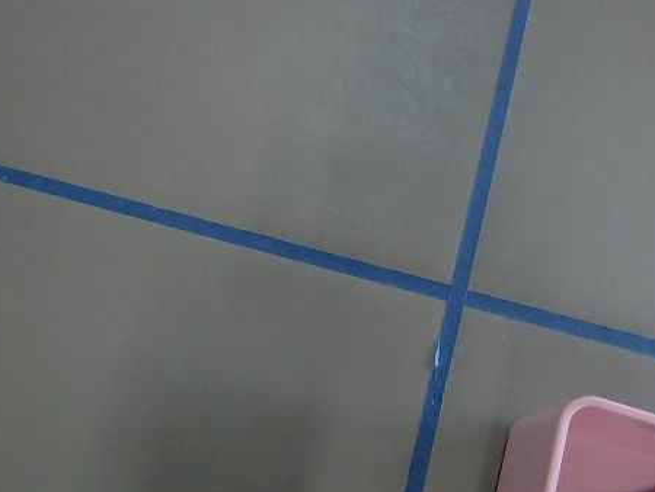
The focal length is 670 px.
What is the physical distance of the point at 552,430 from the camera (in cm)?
30.5

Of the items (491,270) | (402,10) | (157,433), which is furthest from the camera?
(402,10)

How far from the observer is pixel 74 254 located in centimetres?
40.7

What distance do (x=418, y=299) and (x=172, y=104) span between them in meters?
0.20

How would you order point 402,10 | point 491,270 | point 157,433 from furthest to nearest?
1. point 402,10
2. point 491,270
3. point 157,433

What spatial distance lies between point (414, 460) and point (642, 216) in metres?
0.20

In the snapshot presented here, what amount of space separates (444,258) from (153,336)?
18.1 centimetres

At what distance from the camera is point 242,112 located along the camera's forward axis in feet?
1.41

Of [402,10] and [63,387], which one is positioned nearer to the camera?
[63,387]

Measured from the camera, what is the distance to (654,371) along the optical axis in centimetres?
39.9

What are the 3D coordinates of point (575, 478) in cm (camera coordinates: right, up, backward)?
(13.8, -12.9, -38.3)

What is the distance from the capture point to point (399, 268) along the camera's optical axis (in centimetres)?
41.0

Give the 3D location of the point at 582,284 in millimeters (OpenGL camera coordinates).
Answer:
(153, -23, -410)

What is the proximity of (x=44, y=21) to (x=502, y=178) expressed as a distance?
0.32 m

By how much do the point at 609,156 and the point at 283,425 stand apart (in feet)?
0.86

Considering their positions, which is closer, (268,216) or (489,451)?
(489,451)

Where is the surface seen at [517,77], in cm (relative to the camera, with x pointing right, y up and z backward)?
(12.4, 11.0, -44.0)

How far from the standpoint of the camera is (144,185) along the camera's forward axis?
16.46 inches

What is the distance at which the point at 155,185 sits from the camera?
1.372 ft

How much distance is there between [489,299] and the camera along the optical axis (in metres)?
0.41

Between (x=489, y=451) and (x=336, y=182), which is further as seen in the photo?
(x=336, y=182)

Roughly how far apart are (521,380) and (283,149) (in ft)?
0.66

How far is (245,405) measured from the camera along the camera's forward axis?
15.33 inches
